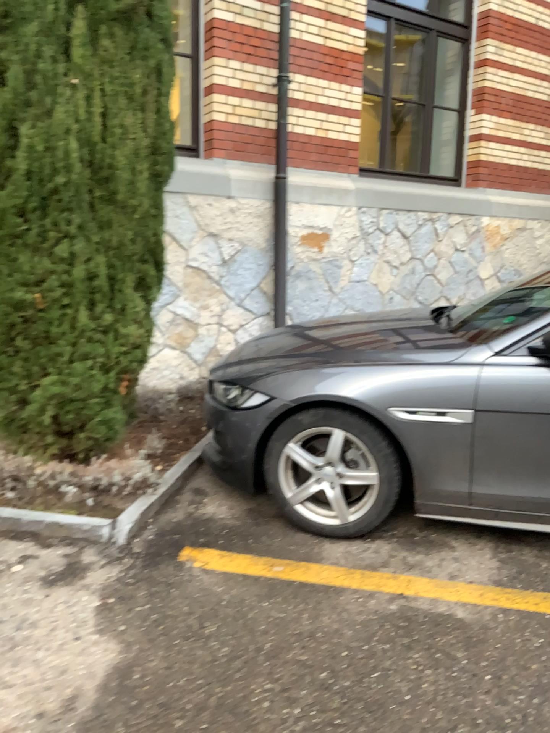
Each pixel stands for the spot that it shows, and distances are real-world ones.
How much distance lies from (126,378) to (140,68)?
61.9 inches

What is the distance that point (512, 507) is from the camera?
103 inches

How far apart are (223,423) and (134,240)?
1.07m

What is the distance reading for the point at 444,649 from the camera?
2.11 metres

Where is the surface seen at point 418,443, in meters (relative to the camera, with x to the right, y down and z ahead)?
(0.63, 0.37, 2.67)

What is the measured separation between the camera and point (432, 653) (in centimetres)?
210

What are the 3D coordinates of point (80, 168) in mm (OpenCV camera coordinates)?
(-913, -894, 2891)

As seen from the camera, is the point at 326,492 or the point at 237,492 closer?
the point at 326,492

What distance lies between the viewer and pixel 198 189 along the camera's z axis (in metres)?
4.94

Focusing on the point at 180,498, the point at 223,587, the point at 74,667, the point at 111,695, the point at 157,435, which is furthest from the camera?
the point at 157,435

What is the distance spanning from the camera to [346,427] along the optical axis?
9.03 ft

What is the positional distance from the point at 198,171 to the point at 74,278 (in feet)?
7.64

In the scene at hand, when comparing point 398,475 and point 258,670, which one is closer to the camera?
point 258,670

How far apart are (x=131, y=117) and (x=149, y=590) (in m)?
2.17

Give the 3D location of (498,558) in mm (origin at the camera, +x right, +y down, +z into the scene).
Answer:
(978, 871, 2672)

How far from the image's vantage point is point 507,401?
2.53 meters

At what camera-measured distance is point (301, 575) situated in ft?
8.37

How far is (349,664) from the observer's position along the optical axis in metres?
2.03

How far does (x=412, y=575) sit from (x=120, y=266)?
2.03 meters

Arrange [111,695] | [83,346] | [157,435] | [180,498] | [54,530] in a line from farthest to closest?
[157,435], [180,498], [83,346], [54,530], [111,695]

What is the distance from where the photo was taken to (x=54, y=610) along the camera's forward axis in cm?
230

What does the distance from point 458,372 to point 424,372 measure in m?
0.14

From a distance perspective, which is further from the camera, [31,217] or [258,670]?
[31,217]
